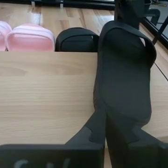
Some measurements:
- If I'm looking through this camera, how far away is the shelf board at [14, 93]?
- ~22.0 cm
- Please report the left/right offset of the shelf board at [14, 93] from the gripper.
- Left by 12.4 cm
